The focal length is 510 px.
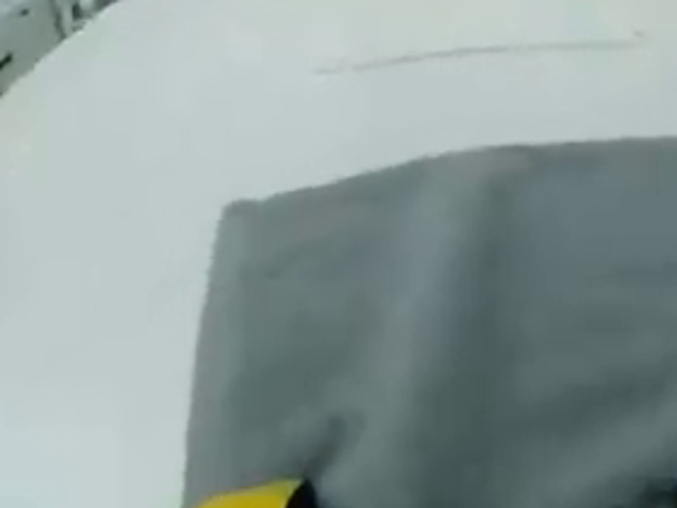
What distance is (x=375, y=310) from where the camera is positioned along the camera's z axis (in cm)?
16.2

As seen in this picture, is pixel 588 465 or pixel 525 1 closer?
pixel 588 465

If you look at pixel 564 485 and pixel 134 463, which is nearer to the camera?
pixel 564 485

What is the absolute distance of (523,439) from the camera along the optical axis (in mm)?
117

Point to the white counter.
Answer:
(56, 320)

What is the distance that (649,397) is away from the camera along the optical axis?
114mm

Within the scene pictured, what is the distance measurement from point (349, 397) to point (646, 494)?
0.274ft

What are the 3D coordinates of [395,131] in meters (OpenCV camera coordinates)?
(0.027, -0.062, 0.258)

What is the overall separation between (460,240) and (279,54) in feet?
0.903

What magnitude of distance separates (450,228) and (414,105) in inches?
4.80

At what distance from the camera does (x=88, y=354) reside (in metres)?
0.189

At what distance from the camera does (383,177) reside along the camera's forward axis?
0.720ft

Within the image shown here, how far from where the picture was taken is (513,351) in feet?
0.450

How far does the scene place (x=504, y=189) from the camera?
0.619ft

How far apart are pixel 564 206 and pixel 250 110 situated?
0.210 m

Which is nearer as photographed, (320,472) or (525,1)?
(320,472)

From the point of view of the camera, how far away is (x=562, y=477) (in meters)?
0.106

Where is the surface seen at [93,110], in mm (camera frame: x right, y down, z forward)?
(-222, -122, 402)
